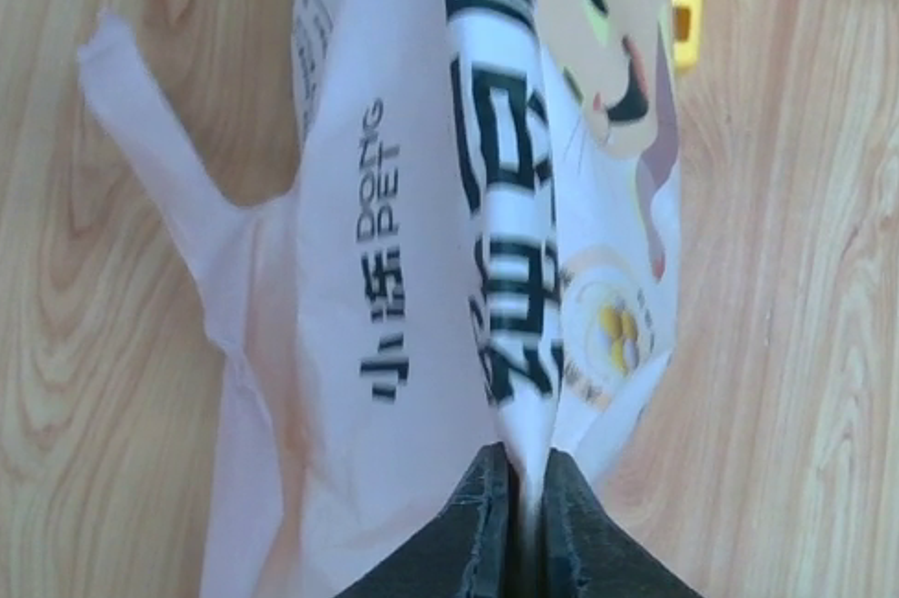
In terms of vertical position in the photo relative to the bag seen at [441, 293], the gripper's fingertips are further down.
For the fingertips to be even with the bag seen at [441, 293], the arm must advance 3.1 centimetres.
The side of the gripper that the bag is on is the left.
